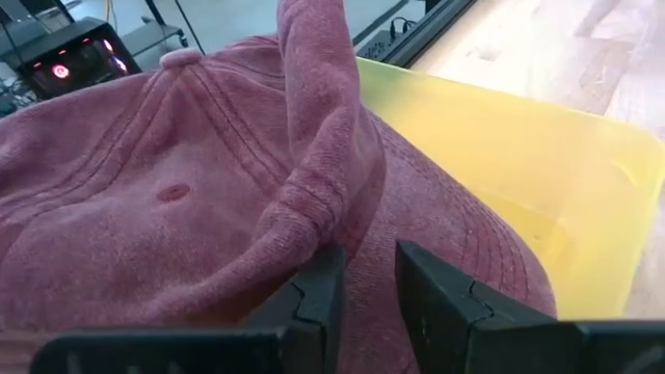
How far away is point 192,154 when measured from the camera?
0.154 metres

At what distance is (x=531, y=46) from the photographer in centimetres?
22.3

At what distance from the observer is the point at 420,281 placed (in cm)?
8.2

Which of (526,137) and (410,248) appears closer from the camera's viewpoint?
(410,248)

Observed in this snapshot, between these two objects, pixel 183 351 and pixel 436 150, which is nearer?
pixel 183 351

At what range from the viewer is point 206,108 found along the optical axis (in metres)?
0.152

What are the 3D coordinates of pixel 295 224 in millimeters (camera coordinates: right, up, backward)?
(-12, -10, -99)

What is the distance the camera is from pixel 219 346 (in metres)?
0.035

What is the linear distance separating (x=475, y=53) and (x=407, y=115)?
8.0 cm

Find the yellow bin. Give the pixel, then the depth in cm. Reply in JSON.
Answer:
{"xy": [540, 187], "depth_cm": 16.4}

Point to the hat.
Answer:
[208,187]

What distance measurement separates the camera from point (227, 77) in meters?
0.150

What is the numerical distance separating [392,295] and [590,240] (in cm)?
10.7

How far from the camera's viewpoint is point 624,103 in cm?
18.7

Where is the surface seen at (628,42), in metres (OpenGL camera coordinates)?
(0.187, 0.095, -0.213)

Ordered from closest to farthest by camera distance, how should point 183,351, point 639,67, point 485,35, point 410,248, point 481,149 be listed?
1. point 183,351
2. point 410,248
3. point 481,149
4. point 639,67
5. point 485,35

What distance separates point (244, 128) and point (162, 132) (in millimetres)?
39

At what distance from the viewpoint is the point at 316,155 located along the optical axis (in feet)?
0.351
